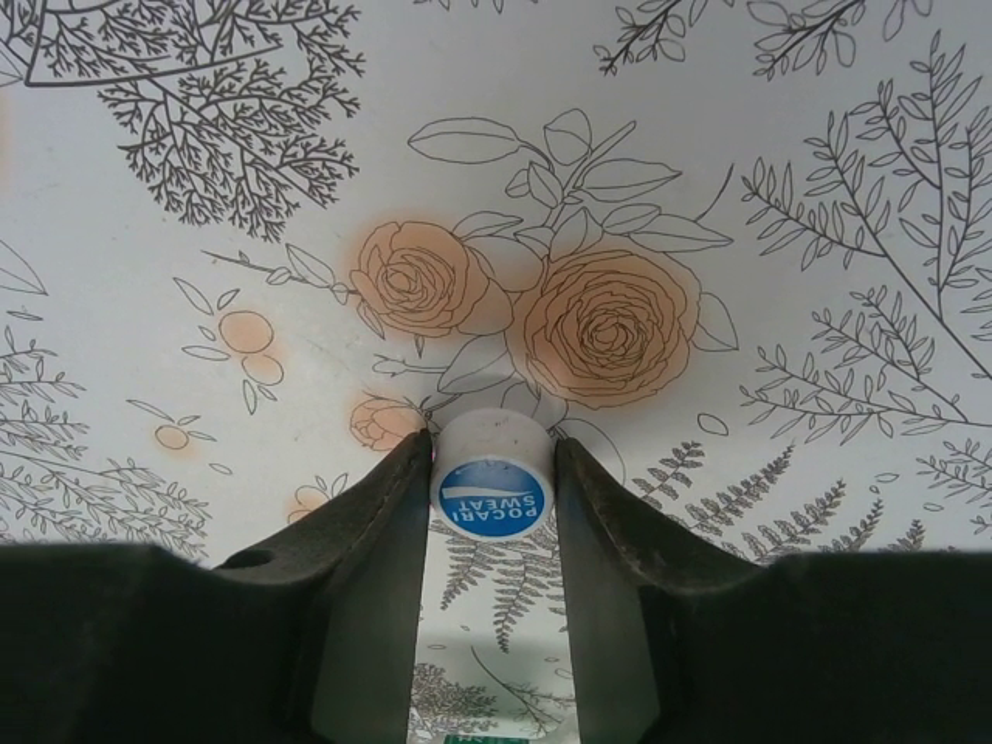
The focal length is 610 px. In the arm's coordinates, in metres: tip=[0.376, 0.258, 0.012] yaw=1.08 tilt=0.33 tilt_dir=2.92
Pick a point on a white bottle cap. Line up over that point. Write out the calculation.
White bottle cap: at (493, 456)
Where the gripper would land: (491, 447)
Offset right in the picture ≈ 0.002 m
Offset up in the picture ≈ 0.008 m
Picture right, in the arm's axes = (cos(yaw), sin(yaw)) = (cos(1.08), sin(1.08)) = (0.471, 0.882)
Picture up, in the arm's axes = (-sin(yaw), cos(yaw)) = (-0.882, 0.471)
Move = offset right × picture right + offset up × picture up = 0.002 × (0.471, 0.882) + 0.008 × (-0.882, 0.471) = (-0.006, 0.006) m
Target = tip + move = (0.376, 0.258) + (-0.006, 0.006) = (0.370, 0.264) m
Length of the move = √((-0.006)² + 0.006²) = 0.008 m
Lined up already (within 0.02 m)? 0.008 < 0.02, so yes
